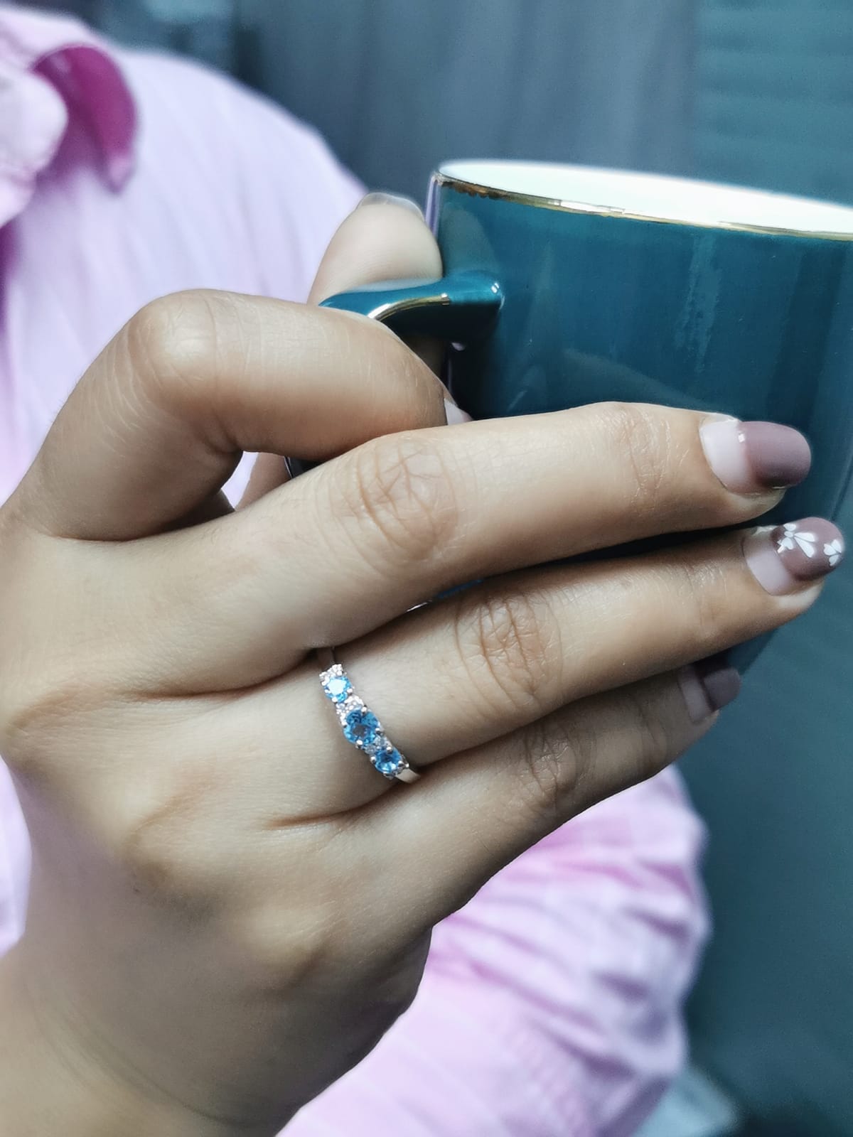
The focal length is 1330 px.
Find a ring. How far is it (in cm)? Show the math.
Pixel: (362, 722)
Edges: (318, 648), (403, 782)
Apparent size = sqrt((403 - 318)^2 + (782 - 648)^2) = 159 px
Actual size ≈ 1.9 cm
Depth = focal length * actual size / apparent size = 1330 * 1.9 / 159 = 15.9 cm
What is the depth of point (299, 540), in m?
0.153
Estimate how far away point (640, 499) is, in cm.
15.5
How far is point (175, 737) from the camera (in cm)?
16.2
